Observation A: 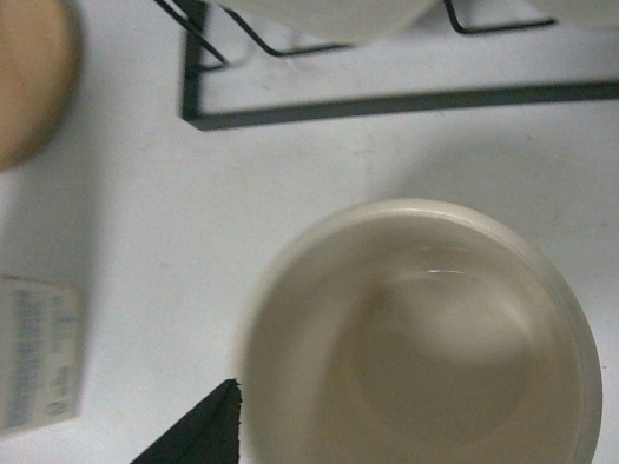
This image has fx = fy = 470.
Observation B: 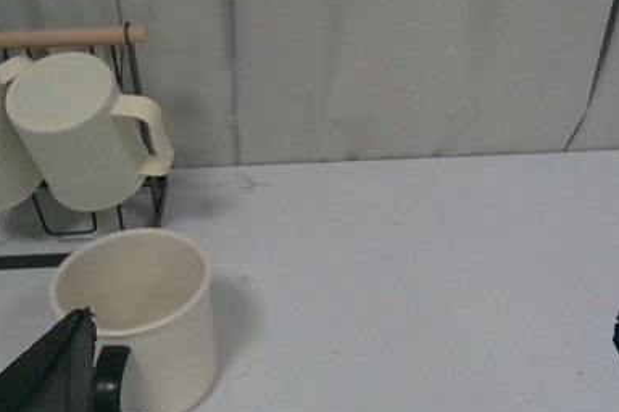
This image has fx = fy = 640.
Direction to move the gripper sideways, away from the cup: right.
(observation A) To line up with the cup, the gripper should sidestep right.
